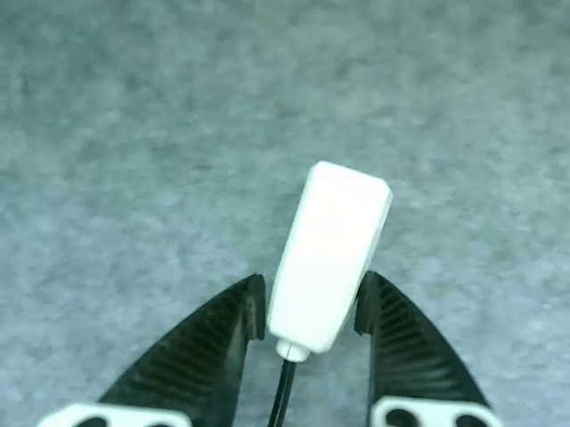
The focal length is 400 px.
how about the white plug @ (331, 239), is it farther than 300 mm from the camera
nope
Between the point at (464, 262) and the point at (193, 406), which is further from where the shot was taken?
the point at (464, 262)
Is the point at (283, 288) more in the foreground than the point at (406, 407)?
nope
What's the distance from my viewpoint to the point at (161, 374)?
89 mm
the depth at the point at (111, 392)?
84 mm
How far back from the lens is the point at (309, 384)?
181 mm
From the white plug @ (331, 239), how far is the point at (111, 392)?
71 mm
